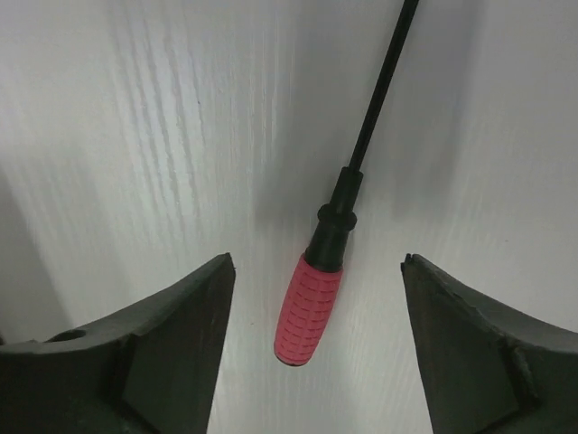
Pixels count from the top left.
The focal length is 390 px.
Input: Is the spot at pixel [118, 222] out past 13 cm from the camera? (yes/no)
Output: yes
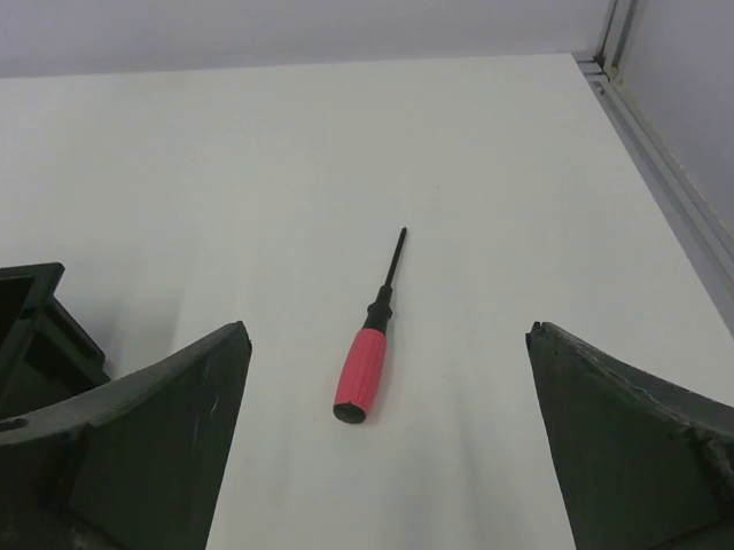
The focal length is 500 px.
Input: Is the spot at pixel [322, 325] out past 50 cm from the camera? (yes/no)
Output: no
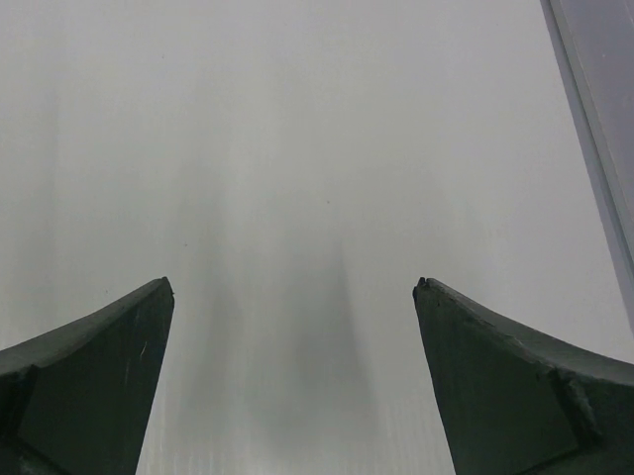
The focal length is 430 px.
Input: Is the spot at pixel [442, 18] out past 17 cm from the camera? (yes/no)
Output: yes
